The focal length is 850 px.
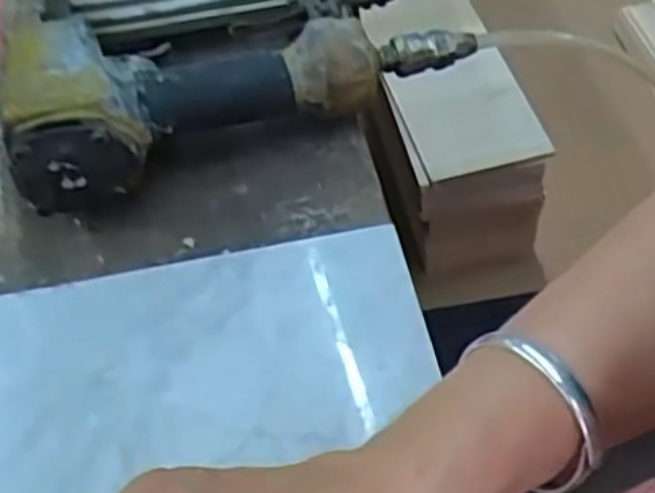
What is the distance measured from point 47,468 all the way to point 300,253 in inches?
6.05

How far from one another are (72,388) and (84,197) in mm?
104

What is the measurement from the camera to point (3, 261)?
1.492 feet

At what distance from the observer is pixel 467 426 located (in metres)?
0.264

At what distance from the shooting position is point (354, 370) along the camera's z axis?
0.392m

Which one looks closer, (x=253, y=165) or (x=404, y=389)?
(x=404, y=389)

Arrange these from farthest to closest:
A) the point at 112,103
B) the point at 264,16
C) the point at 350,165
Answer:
the point at 264,16
the point at 350,165
the point at 112,103

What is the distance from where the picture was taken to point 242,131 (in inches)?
18.71

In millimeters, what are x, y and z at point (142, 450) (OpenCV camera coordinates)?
(-80, 89, 371)

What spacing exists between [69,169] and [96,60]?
0.208ft

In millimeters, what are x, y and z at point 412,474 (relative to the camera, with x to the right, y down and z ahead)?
(26, 70, 255)

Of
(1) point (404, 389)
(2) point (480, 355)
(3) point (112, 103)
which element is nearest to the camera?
(2) point (480, 355)

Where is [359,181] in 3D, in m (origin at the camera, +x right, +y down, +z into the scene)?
(0.018, -0.035, 0.467)

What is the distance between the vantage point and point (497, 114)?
669 millimetres

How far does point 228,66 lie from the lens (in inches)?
18.38

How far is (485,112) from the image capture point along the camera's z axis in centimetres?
66.9

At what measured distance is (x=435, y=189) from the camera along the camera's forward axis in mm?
633

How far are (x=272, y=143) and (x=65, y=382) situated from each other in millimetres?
174

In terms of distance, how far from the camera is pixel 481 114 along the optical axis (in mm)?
667

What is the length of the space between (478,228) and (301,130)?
0.934 feet

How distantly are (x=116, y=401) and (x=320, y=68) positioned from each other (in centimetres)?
20.2

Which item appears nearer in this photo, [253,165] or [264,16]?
[253,165]
